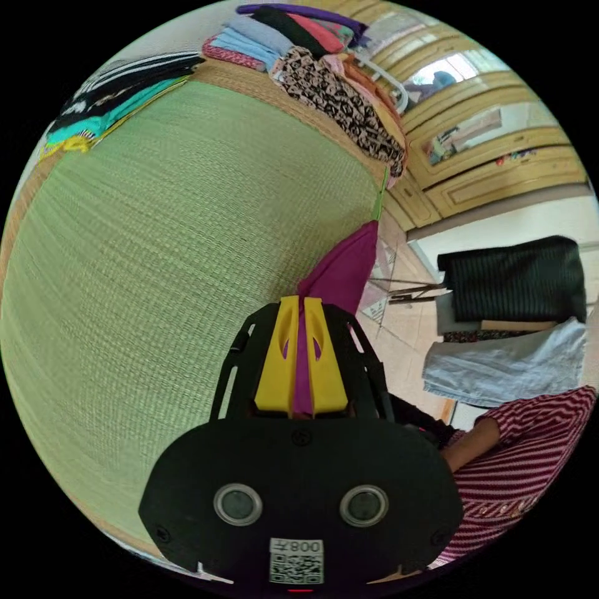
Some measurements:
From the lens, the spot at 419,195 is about 102 centimetres away.
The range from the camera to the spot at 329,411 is 6 centimetres.
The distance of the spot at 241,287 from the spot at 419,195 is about 150 centimetres.
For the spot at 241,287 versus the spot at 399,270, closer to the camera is the spot at 241,287.
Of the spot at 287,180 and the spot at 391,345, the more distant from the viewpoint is the spot at 391,345.
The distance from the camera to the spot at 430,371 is 63 centimetres.
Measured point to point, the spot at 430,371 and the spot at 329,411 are 85 centimetres apart.
